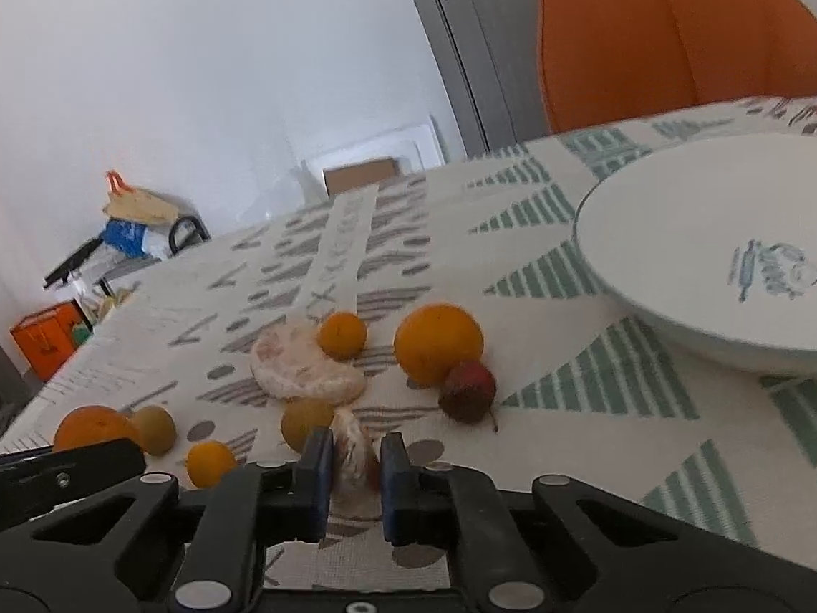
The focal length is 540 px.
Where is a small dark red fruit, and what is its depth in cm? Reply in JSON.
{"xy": [467, 397], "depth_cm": 20.3}
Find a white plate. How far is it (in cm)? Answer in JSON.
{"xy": [773, 252], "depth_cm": 20.7}
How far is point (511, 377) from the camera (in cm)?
22.2
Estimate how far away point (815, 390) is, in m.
0.144
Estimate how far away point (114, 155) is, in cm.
182.2
